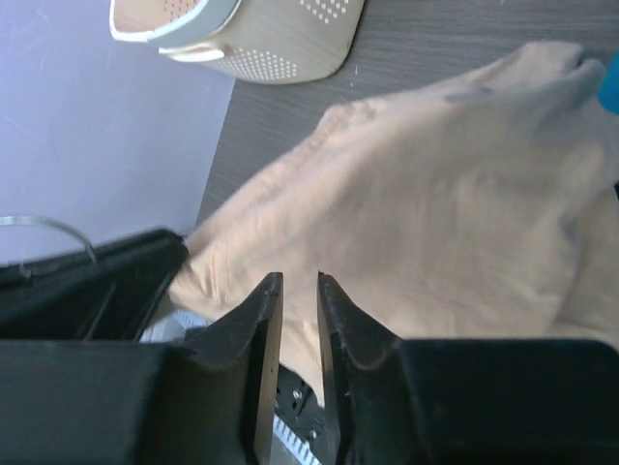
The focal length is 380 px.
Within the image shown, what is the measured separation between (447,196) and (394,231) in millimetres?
31

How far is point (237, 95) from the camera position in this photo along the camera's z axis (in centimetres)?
61.6

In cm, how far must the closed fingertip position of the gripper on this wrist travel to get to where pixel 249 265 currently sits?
4.4

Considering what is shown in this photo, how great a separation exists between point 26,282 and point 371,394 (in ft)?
0.59

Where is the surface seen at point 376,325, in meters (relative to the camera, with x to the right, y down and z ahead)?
(0.018, 0.022, 0.093)

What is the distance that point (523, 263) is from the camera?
21.4 centimetres

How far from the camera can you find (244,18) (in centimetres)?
35.1

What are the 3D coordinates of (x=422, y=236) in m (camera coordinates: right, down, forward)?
(0.061, 0.000, 0.196)

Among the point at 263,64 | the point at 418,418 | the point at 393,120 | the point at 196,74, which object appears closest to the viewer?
the point at 418,418

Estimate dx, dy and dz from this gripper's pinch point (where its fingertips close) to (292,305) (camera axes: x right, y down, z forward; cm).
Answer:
(-0.4, 2.0, 6.0)

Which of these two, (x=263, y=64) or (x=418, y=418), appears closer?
(x=418, y=418)

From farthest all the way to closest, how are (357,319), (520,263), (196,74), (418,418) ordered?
(196,74) > (520,263) > (357,319) > (418,418)

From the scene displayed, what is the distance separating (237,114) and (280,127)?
4.44 inches

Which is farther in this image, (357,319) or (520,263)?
(520,263)

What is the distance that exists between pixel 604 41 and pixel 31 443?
40.3 cm

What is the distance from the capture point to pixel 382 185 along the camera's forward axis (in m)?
0.17

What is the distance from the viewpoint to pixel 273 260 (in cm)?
18.4

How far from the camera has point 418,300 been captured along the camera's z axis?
21.9cm

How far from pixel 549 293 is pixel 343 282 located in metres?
0.12

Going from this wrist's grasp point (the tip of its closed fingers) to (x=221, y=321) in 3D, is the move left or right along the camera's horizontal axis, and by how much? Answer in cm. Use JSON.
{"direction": "left", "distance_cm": 1.9}

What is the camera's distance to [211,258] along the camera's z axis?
0.620 ft

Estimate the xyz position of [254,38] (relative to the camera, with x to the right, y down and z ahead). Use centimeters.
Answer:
(-5.0, -20.1, 38.3)

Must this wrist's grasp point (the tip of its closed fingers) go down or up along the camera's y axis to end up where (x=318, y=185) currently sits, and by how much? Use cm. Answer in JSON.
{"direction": "up", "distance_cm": 4.1}

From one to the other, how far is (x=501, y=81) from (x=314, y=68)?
0.714 feet

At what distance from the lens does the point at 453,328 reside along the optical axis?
227 millimetres

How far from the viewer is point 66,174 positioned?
0.56 meters

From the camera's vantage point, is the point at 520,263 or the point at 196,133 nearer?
the point at 520,263
